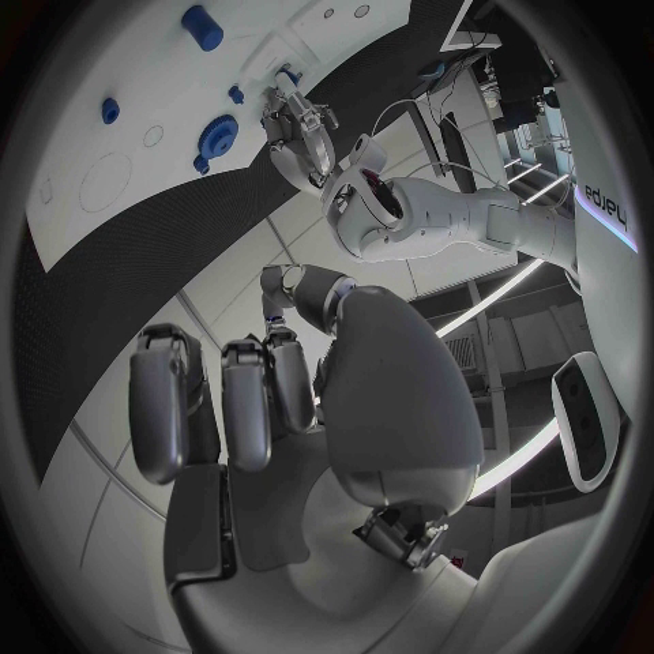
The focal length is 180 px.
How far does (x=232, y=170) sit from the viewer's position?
0.302 meters

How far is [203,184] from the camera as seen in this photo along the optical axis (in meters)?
0.260

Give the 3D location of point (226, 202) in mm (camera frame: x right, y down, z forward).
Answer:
(-256, -268, 414)

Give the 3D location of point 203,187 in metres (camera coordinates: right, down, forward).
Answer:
(-0.224, -0.211, 0.268)

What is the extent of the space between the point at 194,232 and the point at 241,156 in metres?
0.223

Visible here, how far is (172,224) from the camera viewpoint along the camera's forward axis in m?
0.270

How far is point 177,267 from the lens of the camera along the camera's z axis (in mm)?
460

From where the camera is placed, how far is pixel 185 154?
0.161 meters

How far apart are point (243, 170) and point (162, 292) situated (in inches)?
16.88

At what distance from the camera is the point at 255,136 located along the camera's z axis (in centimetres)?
25.1

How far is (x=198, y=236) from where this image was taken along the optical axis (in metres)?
0.430

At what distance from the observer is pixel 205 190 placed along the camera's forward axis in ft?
0.915

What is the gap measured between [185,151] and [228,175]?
0.166 m

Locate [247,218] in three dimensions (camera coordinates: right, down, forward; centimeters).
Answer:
(-33.1, -38.3, 72.2)

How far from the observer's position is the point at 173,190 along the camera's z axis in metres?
0.200

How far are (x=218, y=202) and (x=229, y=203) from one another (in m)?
0.067

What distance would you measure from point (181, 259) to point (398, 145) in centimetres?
156.0

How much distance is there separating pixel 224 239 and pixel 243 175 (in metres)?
0.395
